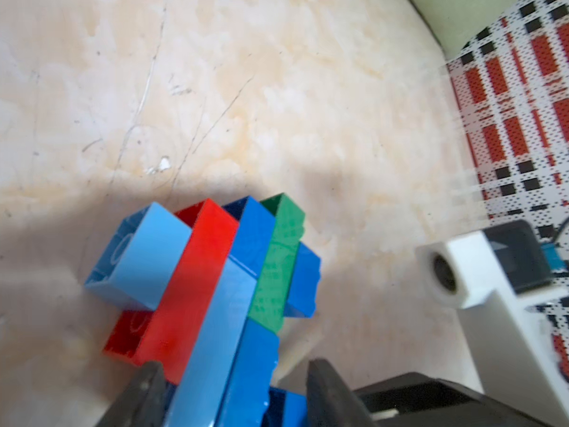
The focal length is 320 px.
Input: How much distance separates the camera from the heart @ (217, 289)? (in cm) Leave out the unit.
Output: 12.5
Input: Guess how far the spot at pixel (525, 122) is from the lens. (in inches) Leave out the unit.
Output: 25.4
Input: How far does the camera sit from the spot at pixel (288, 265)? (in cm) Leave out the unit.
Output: 16.0
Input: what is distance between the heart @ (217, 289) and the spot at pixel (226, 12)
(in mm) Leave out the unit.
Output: 179
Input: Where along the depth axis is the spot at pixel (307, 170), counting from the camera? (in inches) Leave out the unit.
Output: 9.5
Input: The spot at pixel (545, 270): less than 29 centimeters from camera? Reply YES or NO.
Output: YES
